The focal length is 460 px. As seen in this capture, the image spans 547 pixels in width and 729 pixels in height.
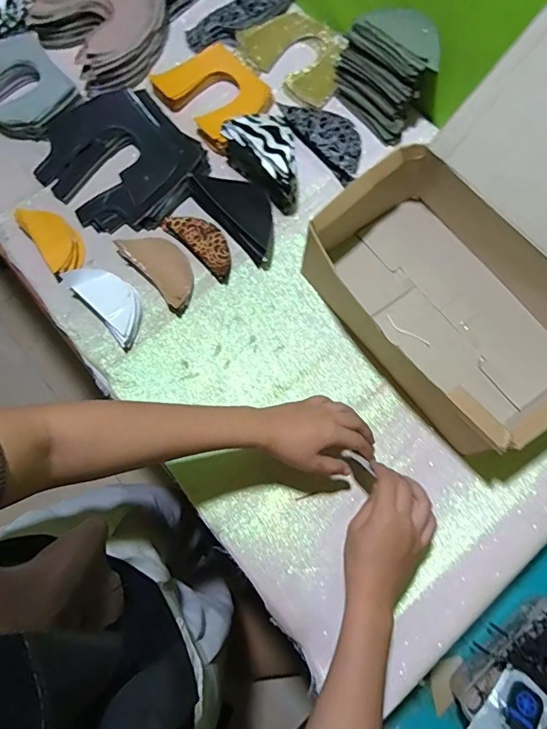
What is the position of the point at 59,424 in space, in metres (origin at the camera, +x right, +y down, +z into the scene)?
(-0.161, 0.045, 0.345)

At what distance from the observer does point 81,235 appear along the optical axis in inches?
24.76

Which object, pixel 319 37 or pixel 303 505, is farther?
pixel 319 37

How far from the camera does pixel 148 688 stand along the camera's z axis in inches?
10.42

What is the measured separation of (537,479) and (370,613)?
0.905 ft

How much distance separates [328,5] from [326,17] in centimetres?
1.8

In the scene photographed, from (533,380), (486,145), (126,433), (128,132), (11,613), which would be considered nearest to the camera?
(11,613)

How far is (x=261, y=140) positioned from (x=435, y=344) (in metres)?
0.342

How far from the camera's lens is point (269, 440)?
1.476 feet

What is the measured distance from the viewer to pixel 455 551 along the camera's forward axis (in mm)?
517

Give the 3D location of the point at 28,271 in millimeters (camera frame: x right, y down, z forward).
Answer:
(-321, -121, 603)

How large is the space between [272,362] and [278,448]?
6.22 inches

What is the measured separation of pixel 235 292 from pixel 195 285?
0.174ft

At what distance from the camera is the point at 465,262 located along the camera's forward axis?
0.626 meters

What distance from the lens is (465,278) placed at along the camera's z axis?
62.0 cm

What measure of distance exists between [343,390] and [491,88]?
1.223ft

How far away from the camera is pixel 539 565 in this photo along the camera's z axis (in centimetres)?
63.1

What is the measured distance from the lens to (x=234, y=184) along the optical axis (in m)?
0.629

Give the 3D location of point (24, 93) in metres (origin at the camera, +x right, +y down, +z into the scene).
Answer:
(-0.363, -0.395, 0.671)

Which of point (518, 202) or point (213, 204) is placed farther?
point (213, 204)

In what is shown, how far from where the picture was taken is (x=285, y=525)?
1.743ft

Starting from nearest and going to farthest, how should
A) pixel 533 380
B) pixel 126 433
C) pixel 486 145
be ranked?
pixel 126 433 < pixel 486 145 < pixel 533 380

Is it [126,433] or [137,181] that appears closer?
[126,433]
